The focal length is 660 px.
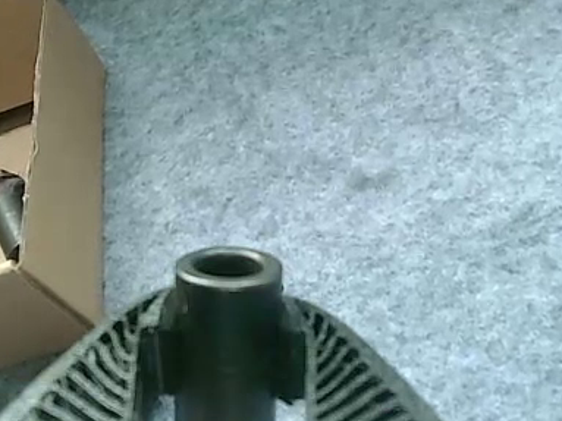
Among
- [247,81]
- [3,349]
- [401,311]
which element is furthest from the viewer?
[247,81]

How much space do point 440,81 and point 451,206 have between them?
0.06m

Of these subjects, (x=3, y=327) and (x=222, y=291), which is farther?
(x=3, y=327)

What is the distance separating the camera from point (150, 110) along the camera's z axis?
0.29m

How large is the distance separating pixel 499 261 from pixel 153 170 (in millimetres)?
140

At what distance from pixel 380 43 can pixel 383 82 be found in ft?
0.07

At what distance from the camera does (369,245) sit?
0.721 ft

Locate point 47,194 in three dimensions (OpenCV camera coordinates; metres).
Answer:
(-0.080, -0.006, 0.227)

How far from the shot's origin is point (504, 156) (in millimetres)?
223

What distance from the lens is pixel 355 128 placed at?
249 mm

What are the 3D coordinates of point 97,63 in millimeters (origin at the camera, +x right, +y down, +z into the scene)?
(-88, -70, 312)

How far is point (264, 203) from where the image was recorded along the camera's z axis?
0.797ft

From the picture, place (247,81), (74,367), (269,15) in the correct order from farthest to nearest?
(269,15) > (247,81) > (74,367)

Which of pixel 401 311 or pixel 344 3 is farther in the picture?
pixel 344 3

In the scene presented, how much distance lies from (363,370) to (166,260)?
15.2cm

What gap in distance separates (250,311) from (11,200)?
187mm

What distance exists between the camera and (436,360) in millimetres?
192

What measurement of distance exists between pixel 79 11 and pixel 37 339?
20.2 cm

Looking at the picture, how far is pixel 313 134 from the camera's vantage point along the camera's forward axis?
0.25 metres

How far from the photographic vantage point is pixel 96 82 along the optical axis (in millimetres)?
303

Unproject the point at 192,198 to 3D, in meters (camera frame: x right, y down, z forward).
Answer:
(-0.034, -0.005, 0.255)

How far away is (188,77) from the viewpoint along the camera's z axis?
0.30m

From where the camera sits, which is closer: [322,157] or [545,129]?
[545,129]
